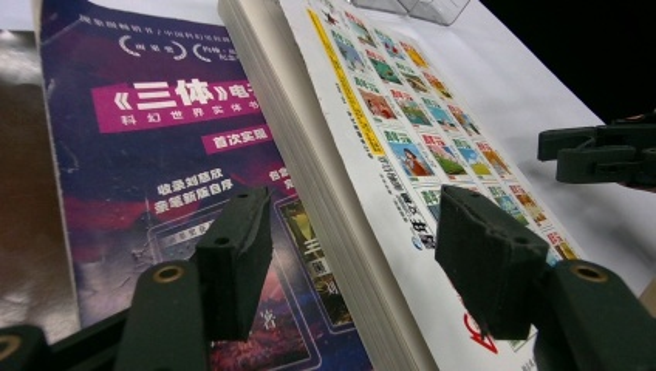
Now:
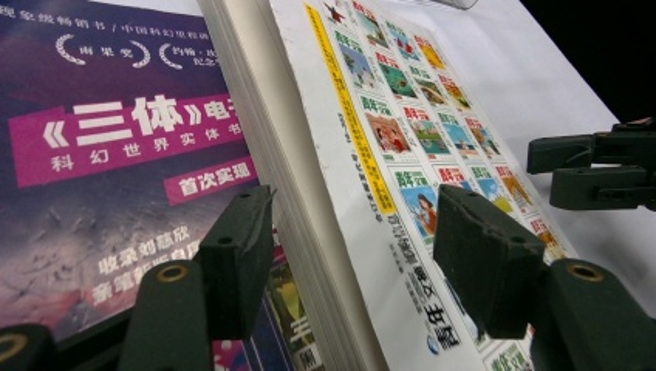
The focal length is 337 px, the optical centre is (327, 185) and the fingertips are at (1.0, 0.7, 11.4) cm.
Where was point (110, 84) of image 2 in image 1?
[159, 70]
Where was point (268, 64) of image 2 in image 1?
[278, 50]
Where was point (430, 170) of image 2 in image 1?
[415, 135]
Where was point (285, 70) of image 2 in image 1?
[292, 49]
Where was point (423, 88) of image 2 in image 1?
[408, 79]
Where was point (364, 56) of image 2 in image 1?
[355, 50]
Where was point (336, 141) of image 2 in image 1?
[334, 99]
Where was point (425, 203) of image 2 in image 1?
[410, 154]
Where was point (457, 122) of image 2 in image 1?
[439, 106]
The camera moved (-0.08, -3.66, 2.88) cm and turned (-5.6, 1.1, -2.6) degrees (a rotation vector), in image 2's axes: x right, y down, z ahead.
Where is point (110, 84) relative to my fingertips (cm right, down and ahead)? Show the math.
Match in image 1: (159, 70)
Lens distortion: small
With the camera's turn undone = (159, 70) rotated by (5.6, -1.1, 2.6) degrees = (150, 22)
Shift in y = 22 - 84 = -62 px
Pixels from centre = 22 - 185 = -163 px
Depth = (focal length * move down - pixels from centre * move ahead) / shift = (337 * (-3.66) - (-163) * 2.88) / (-62) = (-1233.42 - (-469.44)) / (-62) = -763.98 / (-62) = 12.3 cm
Right of the camera = (x - centre x) * depth / focal length = (110 - 327) * 12.3 / 337 = -7.9 cm
Down from the camera = (y - centre y) * depth / focal length = (84 - 185) * 12.3 / 337 = -3.7 cm
Offset = (right, down, depth) - fingertips = (-7.9, -3.7, 12.3) - (1.0, 0.7, 11.4) = (-8.9, -4.4, 0.9) cm
Between the fingers? no
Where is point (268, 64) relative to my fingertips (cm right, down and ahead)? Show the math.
Match in image 1: (278, 50)
Lens distortion: small
With the camera's turn undone = (278, 50) rotated by (5.6, -1.1, 2.6) degrees = (276, 7)
Shift in y = 7 - 64 = -57 px
Pixels from centre = 7 - 185 = -178 px
Depth = (focal length * move down - pixels from centre * move ahead) / shift = (337 * (-3.66) - (-178) * 2.88) / (-57) = (-1233.42 - (-512.64)) / (-57) = -720.78 / (-57) = 12.6 cm
Right of the camera = (x - centre x) * depth / focal length = (268 - 327) * 12.6 / 337 = -2.2 cm
Down from the camera = (y - centre y) * depth / focal length = (64 - 185) * 12.6 / 337 = -4.5 cm
Offset = (right, down, depth) - fingertips = (-2.2, -4.5, 12.6) - (1.0, 0.7, 11.4) = (-3.2, -5.2, 1.2) cm
Between the fingers? no
